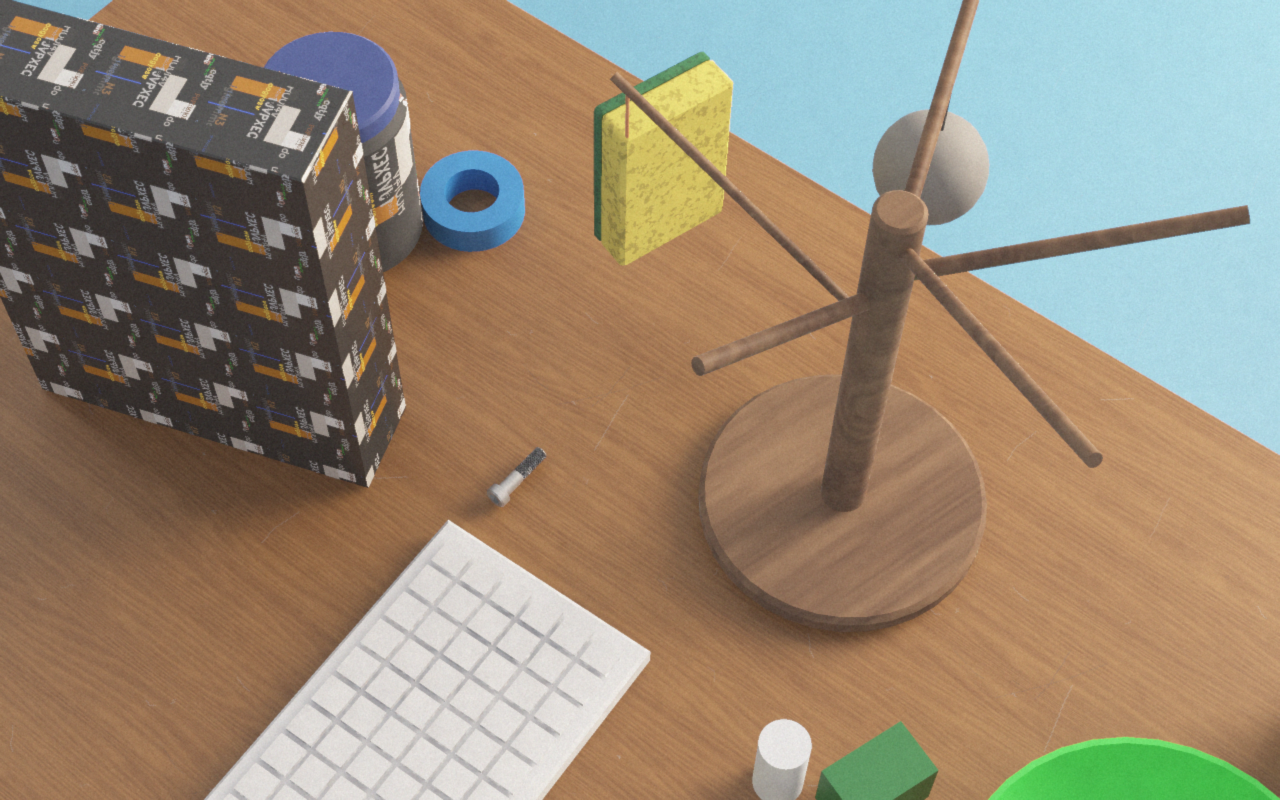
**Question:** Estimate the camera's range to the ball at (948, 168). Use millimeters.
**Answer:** 995 mm, roughly.

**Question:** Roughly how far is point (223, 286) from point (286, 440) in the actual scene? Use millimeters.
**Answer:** Approximately 135 mm.

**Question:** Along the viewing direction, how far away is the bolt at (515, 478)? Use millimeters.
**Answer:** Looks like 1041 mm.

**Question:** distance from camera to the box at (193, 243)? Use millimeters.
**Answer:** Roughly 896 mm.

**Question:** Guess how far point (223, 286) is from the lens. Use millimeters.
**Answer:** Its depth is about 920 mm.

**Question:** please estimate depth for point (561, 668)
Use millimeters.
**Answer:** The camera is 974 mm from point (561, 668).

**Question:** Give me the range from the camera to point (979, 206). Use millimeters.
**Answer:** The camera is 1964 mm from point (979, 206).

